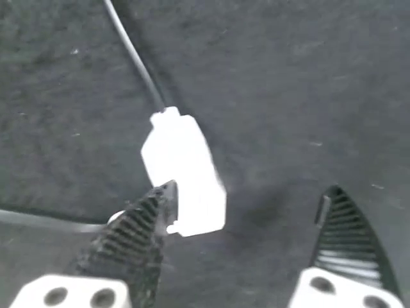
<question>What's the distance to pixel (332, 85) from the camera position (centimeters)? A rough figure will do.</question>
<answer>14</answer>
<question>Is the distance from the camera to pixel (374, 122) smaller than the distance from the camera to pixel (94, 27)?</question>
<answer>no</answer>
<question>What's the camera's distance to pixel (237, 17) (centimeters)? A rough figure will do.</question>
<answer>12</answer>
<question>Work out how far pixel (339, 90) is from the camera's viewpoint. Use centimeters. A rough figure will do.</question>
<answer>14</answer>
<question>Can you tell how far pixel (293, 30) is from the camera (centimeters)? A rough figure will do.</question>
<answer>12</answer>
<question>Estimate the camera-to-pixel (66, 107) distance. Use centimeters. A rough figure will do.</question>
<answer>13</answer>
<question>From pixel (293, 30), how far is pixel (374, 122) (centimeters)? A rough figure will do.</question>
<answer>6</answer>
